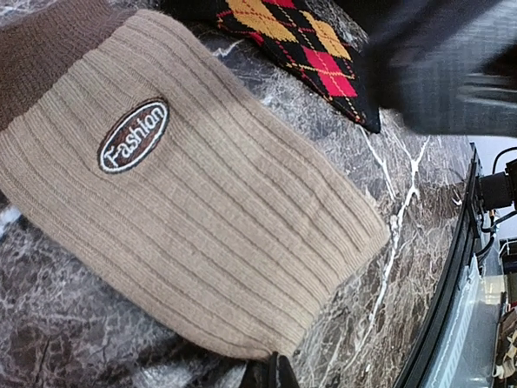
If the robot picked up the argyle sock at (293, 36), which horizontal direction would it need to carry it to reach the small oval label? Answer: Left
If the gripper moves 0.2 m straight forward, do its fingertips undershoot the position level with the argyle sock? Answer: No
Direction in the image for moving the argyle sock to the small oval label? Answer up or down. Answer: Down
